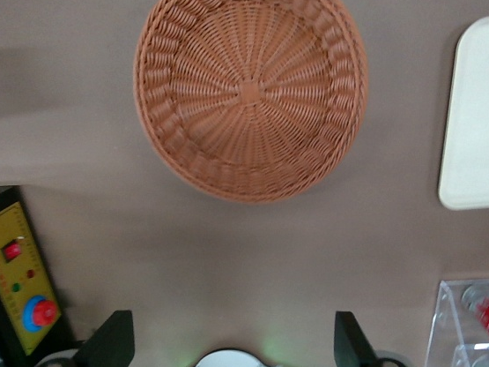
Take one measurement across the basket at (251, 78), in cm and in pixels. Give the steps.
Physical size ≈ 28.9 cm
Edge pixels: (135, 96), (366, 96)
Size in pixels = 366 - 135 = 231 px
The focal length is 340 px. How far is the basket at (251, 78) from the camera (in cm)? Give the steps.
Distance from the camera = focal length · physical size / size in pixels = 340 · 28.9 / 231 = 42.5 cm
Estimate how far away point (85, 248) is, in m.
0.586
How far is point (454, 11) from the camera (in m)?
0.434
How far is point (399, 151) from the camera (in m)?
0.510
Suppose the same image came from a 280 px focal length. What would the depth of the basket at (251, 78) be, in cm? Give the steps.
Distance from the camera = focal length · physical size / size in pixels = 280 · 28.9 / 231 = 35.0 cm
